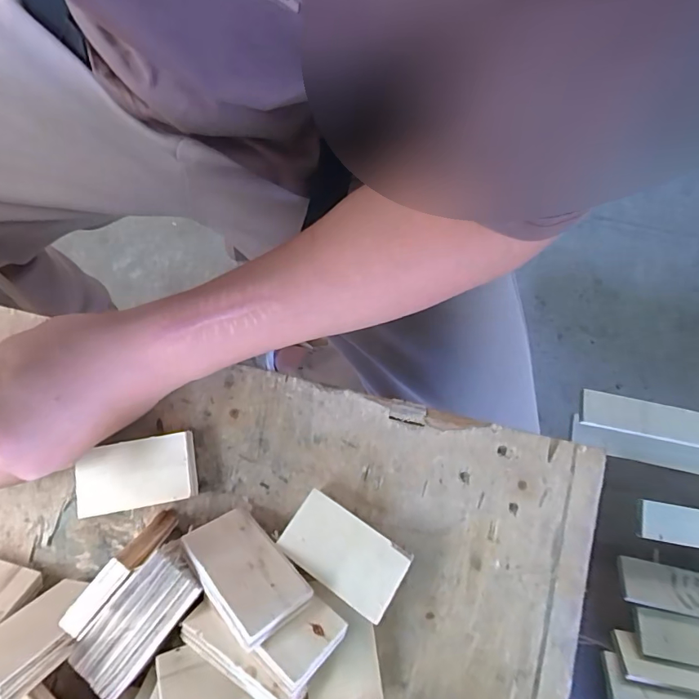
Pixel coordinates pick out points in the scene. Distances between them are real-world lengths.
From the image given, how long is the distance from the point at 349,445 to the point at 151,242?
916 millimetres

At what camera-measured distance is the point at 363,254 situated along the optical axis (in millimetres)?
259

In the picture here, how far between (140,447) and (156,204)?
0.26 metres

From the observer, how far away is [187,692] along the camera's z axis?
235mm

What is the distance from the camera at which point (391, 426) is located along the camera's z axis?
11.89 inches

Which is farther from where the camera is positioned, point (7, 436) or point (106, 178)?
point (106, 178)

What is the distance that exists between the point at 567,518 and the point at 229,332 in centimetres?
24.0

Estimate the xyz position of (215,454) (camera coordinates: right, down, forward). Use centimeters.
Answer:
(-8.8, 6.9, 30.0)

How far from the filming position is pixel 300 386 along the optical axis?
307 mm

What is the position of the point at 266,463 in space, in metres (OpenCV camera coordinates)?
(-0.054, 0.075, 0.300)

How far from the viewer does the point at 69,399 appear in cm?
24.0

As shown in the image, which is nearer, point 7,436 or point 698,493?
point 7,436

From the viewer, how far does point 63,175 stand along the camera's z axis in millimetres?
423

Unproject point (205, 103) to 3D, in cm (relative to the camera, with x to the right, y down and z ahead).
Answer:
(-10.5, -17.9, 33.4)

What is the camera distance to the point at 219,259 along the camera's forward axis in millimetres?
1017

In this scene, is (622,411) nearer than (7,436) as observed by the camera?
No

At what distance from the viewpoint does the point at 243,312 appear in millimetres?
261

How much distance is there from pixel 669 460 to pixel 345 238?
73.1 cm

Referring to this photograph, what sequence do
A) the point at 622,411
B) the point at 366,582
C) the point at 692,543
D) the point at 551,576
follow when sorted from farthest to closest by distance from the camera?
1. the point at 622,411
2. the point at 692,543
3. the point at 551,576
4. the point at 366,582

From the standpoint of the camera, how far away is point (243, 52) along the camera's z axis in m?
0.28

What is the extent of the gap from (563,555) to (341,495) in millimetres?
143

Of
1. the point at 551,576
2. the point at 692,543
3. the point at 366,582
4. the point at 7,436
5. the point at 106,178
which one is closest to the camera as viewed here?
the point at 7,436

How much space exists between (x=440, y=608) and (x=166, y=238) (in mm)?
986
